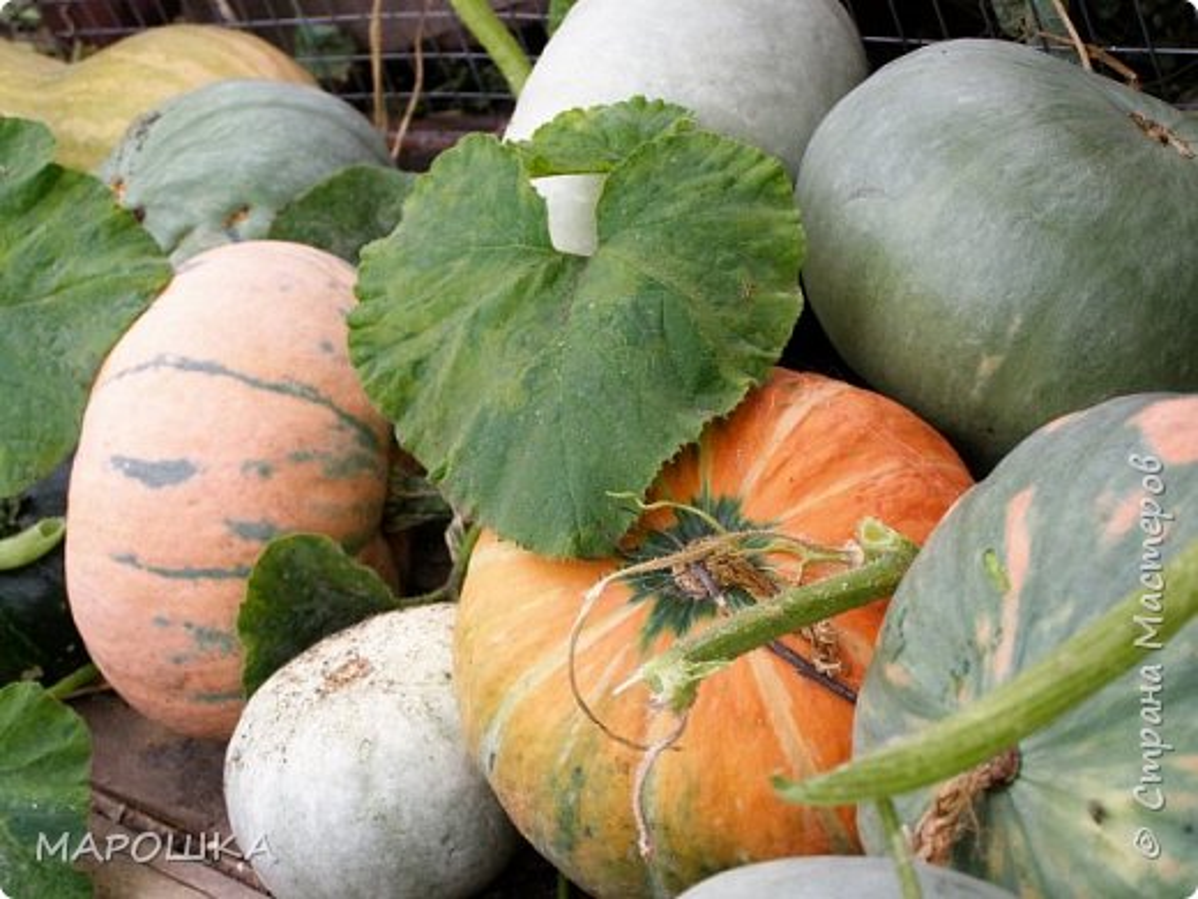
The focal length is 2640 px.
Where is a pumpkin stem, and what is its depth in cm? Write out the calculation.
Location: (710, 584)
Endpoints: (567, 655), (888, 529)
Size in pixels = √((888 - 567)² + (655 - 529)²) = 345 px
Physical size ≈ 18.6 cm
Distance = focal length · physical size / size in pixels = 2640 · 18.6 / 345 = 142.3 cm
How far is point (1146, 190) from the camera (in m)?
1.497
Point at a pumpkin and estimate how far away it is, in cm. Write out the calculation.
Location: (215, 469)
Endpoints: (132, 704), (293, 247)
Size in pixels = √((293 - 132)² + (704 - 247)²) = 485 px
Physical size ≈ 31.1 cm
Distance = focal length · physical size / size in pixels = 2640 · 31.1 / 485 = 169.3 cm
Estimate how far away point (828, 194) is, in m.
1.584
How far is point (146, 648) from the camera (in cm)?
169.9
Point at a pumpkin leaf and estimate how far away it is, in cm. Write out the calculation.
Location: (572, 328)
Endpoints: (397, 425), (793, 208)
Size in pixels = √((793 - 397)² + (425 - 208)²) = 452 px
Physical size ≈ 26.1 cm
Distance = focal length · physical size / size in pixels = 2640 · 26.1 / 452 = 152.4 cm
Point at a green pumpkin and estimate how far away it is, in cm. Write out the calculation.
Location: (233, 160)
Endpoints: (118, 194), (367, 121)
Size in pixels = √((367 - 118)² + (194 - 121)²) = 259 px
Physical size ≈ 19.7 cm
Distance = focal length · physical size / size in pixels = 2640 · 19.7 / 259 = 200.8 cm
